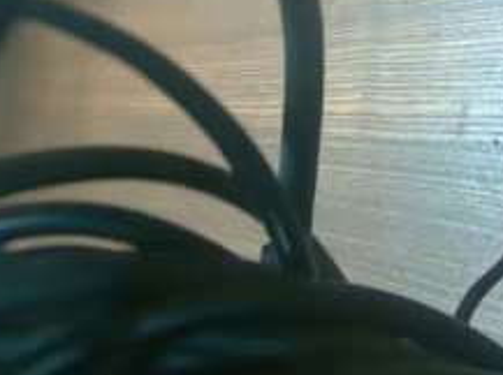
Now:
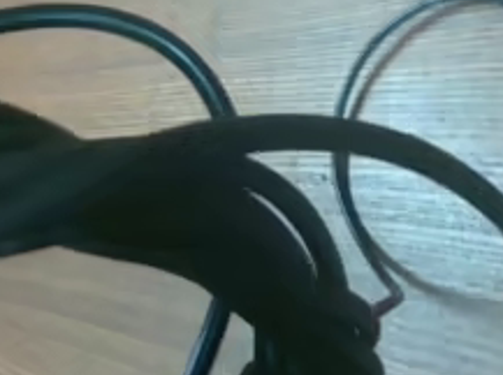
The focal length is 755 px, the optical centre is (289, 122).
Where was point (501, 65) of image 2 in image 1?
out of view
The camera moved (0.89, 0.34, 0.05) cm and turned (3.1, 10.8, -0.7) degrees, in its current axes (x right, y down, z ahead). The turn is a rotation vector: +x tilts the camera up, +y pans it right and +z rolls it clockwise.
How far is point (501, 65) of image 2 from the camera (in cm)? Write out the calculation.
Match in image 1: out of view, so can't triangulate
Depth ≈ 23.7 cm
